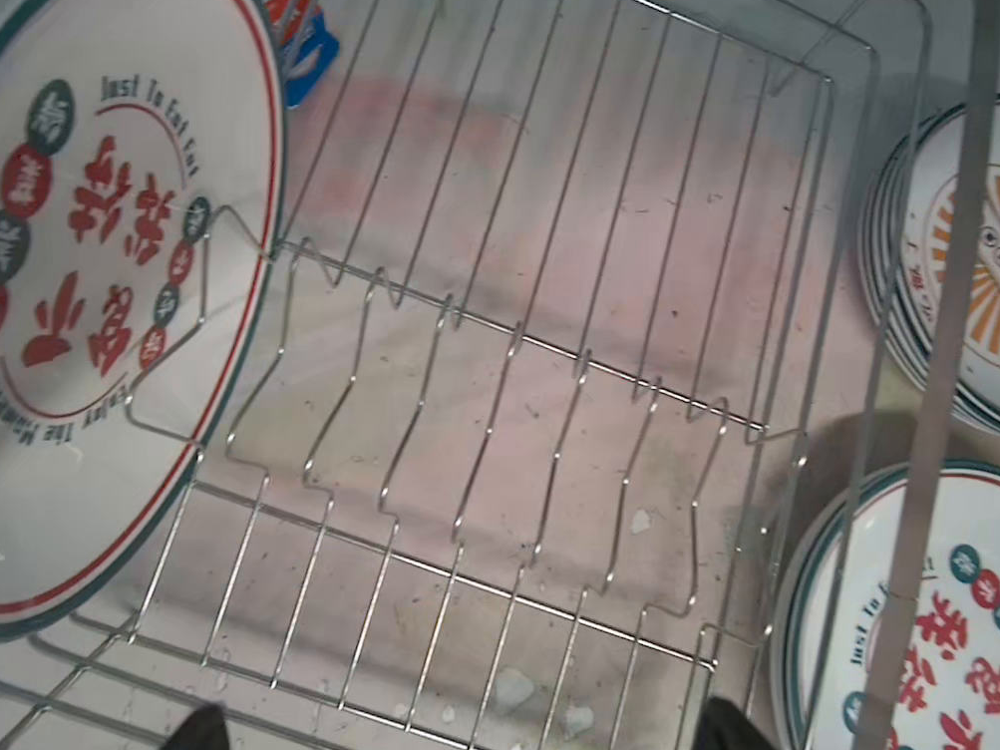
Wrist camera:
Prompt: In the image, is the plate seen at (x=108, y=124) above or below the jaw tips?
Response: above

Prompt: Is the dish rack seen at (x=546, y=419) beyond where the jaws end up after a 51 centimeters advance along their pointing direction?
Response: no

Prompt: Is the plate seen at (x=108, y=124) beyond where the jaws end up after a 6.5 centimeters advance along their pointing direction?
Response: yes

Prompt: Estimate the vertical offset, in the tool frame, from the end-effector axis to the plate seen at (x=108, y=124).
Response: up: 0.056 meters

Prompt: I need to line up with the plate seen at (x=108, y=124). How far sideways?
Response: left: 0.091 meters

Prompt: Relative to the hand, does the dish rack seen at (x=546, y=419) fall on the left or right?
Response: right

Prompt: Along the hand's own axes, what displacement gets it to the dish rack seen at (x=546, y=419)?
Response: right: 0.049 meters, down: 0.099 meters and forward: 0.229 meters

